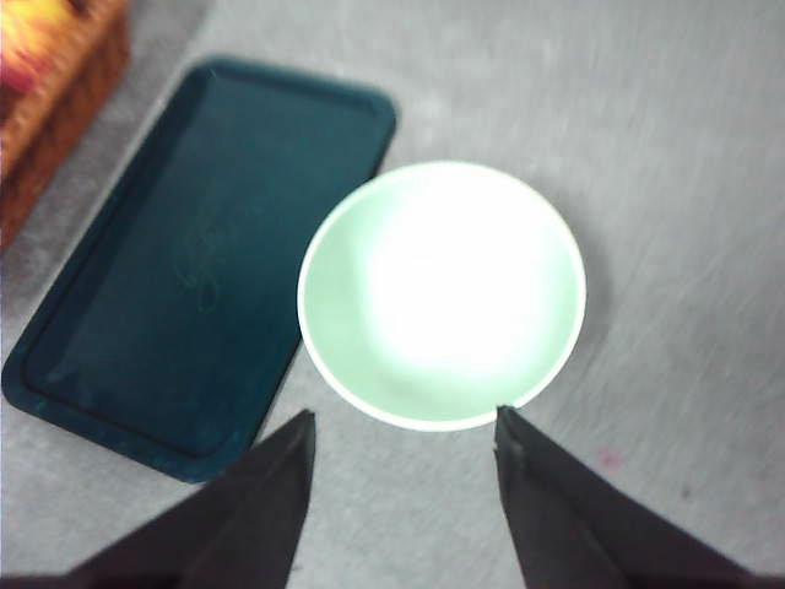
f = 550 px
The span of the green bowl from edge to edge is 136 mm.
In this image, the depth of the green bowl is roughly 324 mm.
